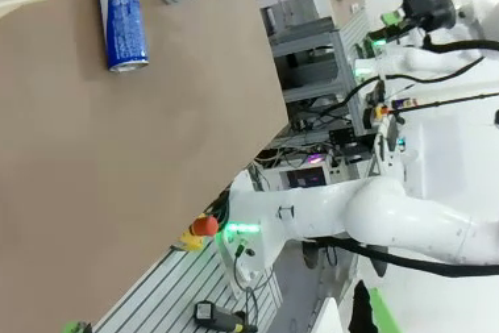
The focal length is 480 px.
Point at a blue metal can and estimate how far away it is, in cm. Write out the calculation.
Position in the image: (125, 37)
Opposite edges: (103, 22), (141, 16)
Size in pixels = √((141 - 103)² + (22 - 16)²) = 38 px
Real size ≈ 4.9 cm
Depth = focal length · real size / size in pixels = 480 · 4.9 / 38 = 61.9 cm
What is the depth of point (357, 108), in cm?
247.1
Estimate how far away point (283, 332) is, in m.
3.023
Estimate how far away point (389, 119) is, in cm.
289.2
